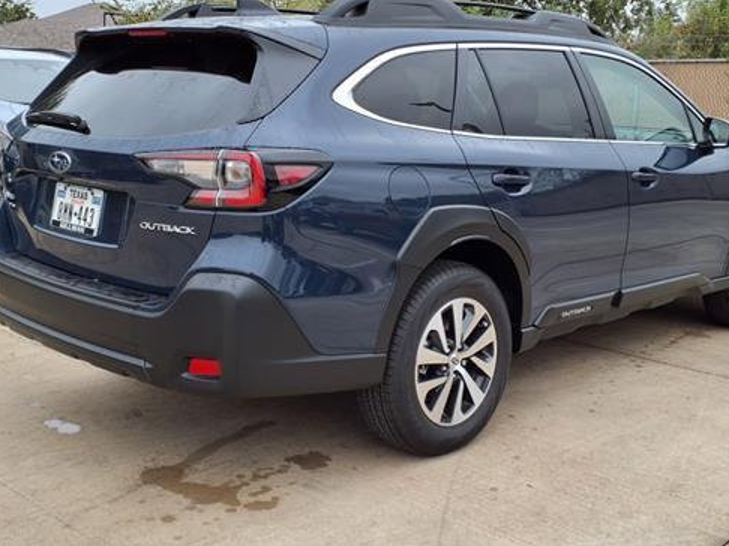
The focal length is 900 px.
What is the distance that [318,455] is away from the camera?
3.74 meters

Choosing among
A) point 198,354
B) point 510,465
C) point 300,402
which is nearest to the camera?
point 198,354

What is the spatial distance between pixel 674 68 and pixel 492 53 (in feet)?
38.1

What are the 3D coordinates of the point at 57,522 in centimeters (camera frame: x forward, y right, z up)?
(322, -108, -88)

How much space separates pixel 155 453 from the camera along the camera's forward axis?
3791mm

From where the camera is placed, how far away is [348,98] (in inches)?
131

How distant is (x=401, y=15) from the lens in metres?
3.72

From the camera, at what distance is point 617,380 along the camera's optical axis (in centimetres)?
463

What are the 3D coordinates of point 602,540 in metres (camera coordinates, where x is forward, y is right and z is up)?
(3.01, 0.79, -0.89)

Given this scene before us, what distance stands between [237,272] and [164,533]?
0.95 m

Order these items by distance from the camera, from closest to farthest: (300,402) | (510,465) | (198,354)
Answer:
(198,354) → (510,465) → (300,402)

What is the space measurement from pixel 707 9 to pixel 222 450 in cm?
3121

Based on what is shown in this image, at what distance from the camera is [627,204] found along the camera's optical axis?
439 cm

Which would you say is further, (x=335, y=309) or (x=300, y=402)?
(x=300, y=402)

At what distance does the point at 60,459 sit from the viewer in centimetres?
375

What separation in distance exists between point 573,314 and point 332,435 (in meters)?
1.27

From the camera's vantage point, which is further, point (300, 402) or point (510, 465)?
point (300, 402)

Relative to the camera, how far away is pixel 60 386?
4611 millimetres

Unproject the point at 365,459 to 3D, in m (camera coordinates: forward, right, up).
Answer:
(3.69, 0.00, -0.76)

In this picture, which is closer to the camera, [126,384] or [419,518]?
[419,518]

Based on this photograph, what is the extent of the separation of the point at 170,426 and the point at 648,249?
2.53 metres

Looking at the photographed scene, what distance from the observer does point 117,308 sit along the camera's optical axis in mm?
3206

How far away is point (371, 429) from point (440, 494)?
1.40ft
